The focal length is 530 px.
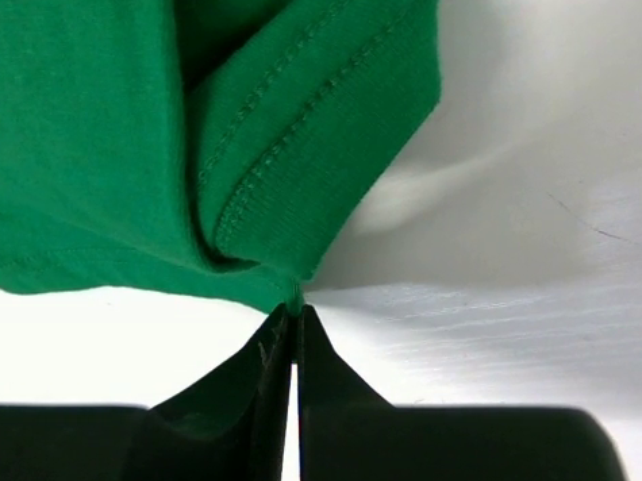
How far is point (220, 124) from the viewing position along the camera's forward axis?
0.088 meters

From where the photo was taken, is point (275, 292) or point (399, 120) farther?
point (275, 292)

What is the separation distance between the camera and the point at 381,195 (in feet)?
0.431

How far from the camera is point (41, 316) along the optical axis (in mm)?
235

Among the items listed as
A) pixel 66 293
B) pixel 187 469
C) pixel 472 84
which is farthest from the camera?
pixel 66 293

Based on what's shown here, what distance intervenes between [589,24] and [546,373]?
88 millimetres

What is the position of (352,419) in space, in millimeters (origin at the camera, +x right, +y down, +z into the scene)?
(2, 11, 34)

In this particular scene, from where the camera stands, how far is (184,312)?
0.191m

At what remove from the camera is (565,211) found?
4.53 inches

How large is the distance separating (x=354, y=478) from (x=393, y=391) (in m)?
0.143

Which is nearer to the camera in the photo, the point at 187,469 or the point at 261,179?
the point at 187,469

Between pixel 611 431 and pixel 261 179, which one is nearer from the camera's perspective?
pixel 261 179

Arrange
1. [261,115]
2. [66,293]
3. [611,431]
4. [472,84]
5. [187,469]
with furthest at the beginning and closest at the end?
[66,293] → [611,431] → [472,84] → [261,115] → [187,469]

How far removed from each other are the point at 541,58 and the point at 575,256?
0.045 m

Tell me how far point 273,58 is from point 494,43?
4.6 centimetres

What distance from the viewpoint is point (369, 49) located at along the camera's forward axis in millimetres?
85

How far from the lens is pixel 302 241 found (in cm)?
9.3

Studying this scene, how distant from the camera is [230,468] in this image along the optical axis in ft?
0.155

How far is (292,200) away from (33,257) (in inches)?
5.29

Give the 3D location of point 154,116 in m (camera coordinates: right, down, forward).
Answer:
(-0.028, -0.021, 0.090)

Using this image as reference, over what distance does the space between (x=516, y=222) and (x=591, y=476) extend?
0.314ft

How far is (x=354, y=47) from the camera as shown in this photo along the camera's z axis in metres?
0.085

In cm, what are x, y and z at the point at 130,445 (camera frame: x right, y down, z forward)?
(-1.2, 1.3, 3.3)
